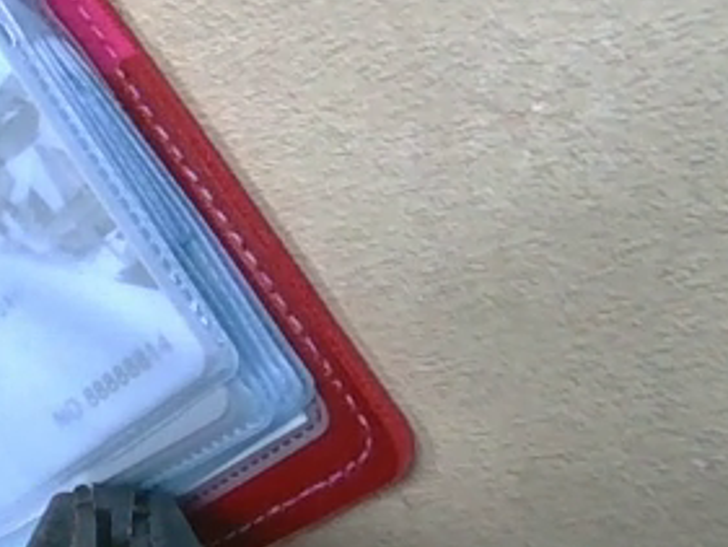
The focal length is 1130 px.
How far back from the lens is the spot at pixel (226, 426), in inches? Looks like 5.3 in.
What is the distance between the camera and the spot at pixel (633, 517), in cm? Roughly 12.2 cm from the viewpoint.
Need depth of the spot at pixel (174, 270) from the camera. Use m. It's roughly 0.129 m from the lens.
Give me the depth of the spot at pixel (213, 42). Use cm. 12.8 cm from the camera.
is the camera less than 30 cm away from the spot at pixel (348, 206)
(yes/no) yes
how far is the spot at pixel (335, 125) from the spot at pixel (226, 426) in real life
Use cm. My estimate is 3.8 cm.
